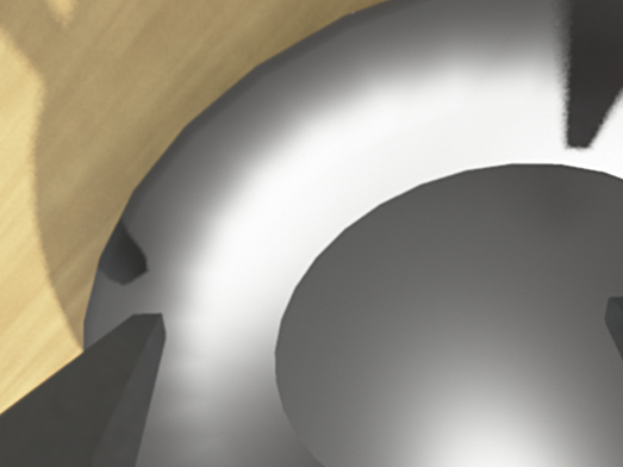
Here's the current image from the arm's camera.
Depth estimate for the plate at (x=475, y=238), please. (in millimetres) 169 millimetres.
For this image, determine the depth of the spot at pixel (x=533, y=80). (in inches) 5.5 inches.
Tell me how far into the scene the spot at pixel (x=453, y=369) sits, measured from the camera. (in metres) 0.191 metres.
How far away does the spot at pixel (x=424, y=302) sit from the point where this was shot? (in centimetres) 17.9 centimetres.
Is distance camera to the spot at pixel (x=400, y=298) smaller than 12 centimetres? No.
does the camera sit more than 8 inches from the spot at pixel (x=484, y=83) No.
